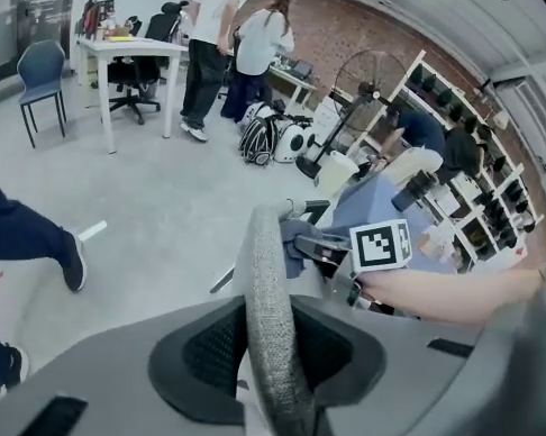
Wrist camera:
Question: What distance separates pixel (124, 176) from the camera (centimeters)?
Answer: 88

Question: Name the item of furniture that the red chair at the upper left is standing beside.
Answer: The chair at the upper left is blue rather than red, and it stands beside a white table.

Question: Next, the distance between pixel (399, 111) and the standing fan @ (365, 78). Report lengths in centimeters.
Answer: 148

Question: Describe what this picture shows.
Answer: A wide-angle view from a gripper shows a piece of grey fabric up close, with a person's arm, a marker cube, several people, a fan and shelves in a workshop-like room.

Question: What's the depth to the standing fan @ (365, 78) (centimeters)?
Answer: 207

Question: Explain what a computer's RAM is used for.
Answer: RAM temporarily holds the data and programs that a computer is currently using so they can be accessed quickly.

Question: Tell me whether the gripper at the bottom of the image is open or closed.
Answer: Closed on grey fabric

